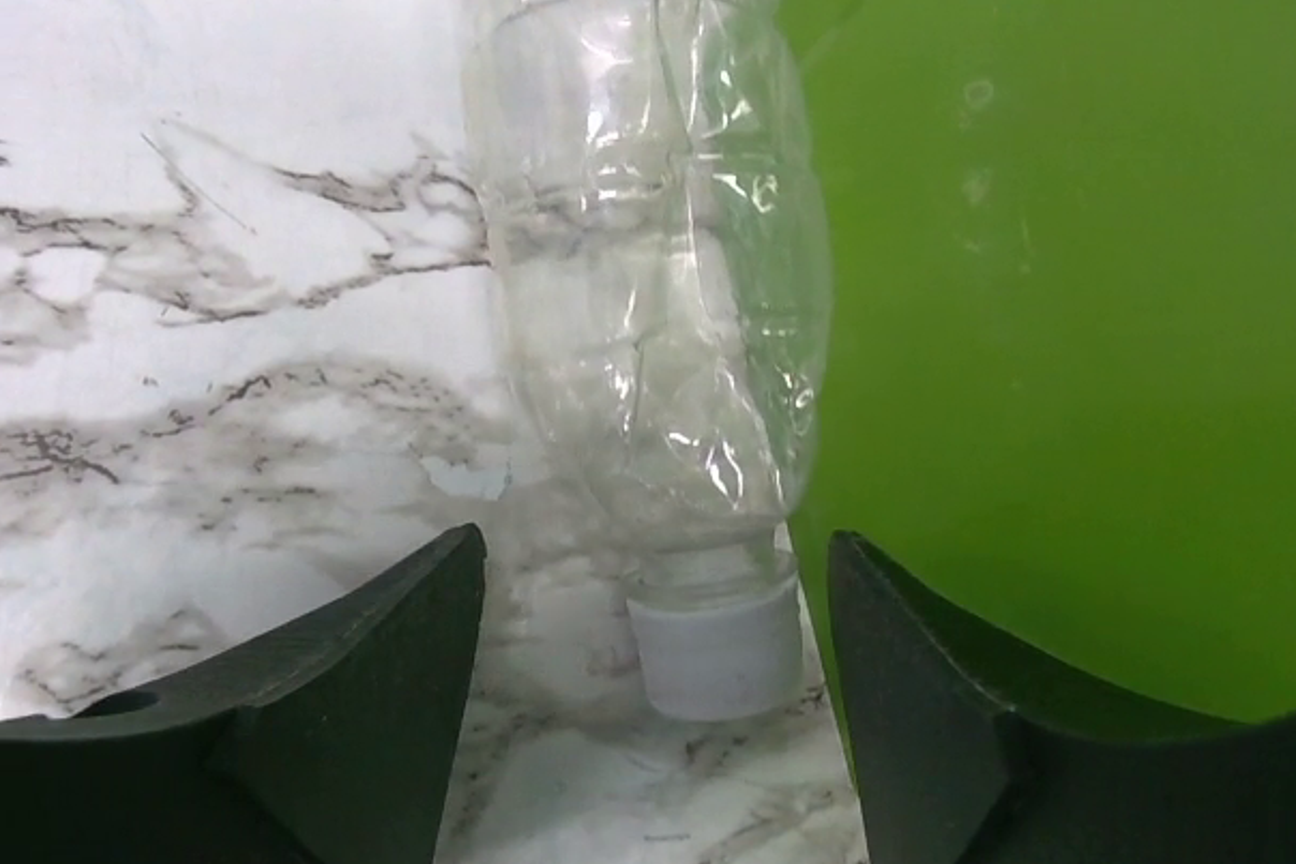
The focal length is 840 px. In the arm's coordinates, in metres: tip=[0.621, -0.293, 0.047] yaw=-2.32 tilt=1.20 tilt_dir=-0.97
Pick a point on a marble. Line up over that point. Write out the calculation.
Marble: pixel (252, 395)
Spot straight below the gripper: (653, 549)
Gap right in the image ≈ -0.066 m
Gap up in the image ≈ 0.024 m
Image right, in the arm's axes = (cos(yaw), sin(yaw)) = (cos(-2.32), sin(-2.32)) = (-0.681, -0.732)
Image up, in the arm's axes = (-sin(yaw), cos(yaw)) = (0.732, -0.681)
Move = gap right × image right + gap up × image up = -0.066 × (-0.681, -0.732) + 0.024 × (0.732, -0.681) = (0.063, 0.032) m
New position = tip + move = (0.621, -0.293) + (0.063, 0.032) = (0.684, -0.261) m
Distance to move = √(0.063² + 0.032²) = 0.071 m
Lined up before the move (within 0.02 m)? 0.071 ≥ 0.02, so no
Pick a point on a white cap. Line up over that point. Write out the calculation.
White cap: pixel (724, 657)
Spot straight below the gripper: (653, 549)
Gap right in the image ≈ 0.011 m
Gap up in the image ≈ -0.019 m
Image right, in the arm's axes = (cos(yaw), sin(yaw)) = (cos(-2.32), sin(-2.32)) = (-0.681, -0.732)
Image up, in the arm's axes = (-sin(yaw), cos(yaw)) = (0.732, -0.681)
Move = gap right × image right + gap up × image up = 0.011 × (-0.681, -0.732) + (-0.019) × (0.732, -0.681) = (-0.021, 0.005) m
New position = tip + move = (0.621, -0.293) + (-0.021, 0.005) = (0.600, -0.288) m
Distance to move = √((-0.021)² + 0.005²) = 0.022 m
Lined up before the move (within 0.02 m)? 0.022 ≥ 0.02, so no
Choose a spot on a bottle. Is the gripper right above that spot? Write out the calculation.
Bottle: pixel (649, 187)
Spot straight below the gripper: (653, 549)
Gap right in the image ≈ -0.017 m
Gap up in the image ≈ 0.049 m
Image right, in the arm's axes = (cos(yaw), sin(yaw)) = (cos(-2.32), sin(-2.32)) = (-0.681, -0.732)
Image up, in the arm's axes = (-sin(yaw), cos(yaw)) = (0.732, -0.681)
Move = gap right × image right + gap up × image up = -0.017 × (-0.681, -0.732) + 0.049 × (0.732, -0.681) = (0.047, -0.021) m
New position = tip + move = (0.621, -0.293) + (0.047, -0.021) = (0.668, -0.314) m
Distance to move = √(0.047² + (-0.021)²) = 0.051 m
Lined up (within 0.02 m)? 0.051 ≥ 0.02, so no
